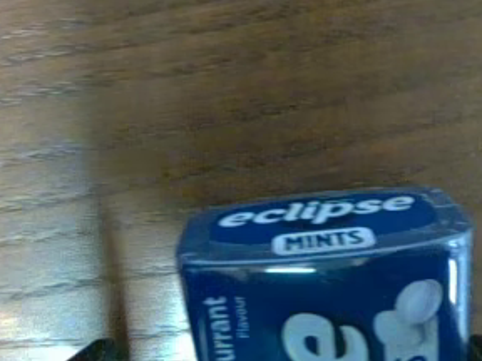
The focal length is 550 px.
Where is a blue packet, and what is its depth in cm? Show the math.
Pixel: (325, 274)
Edge pixels: (193, 335), (467, 335)
Size in the image = 467 − 193 = 274 px
Physical size ≈ 3.7 cm
Depth = focal length × physical size ÷ size in the image = 550 × 3.7 ÷ 274 = 7.4 cm
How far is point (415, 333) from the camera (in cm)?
7.2
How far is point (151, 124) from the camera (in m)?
0.09
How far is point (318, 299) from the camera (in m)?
0.07
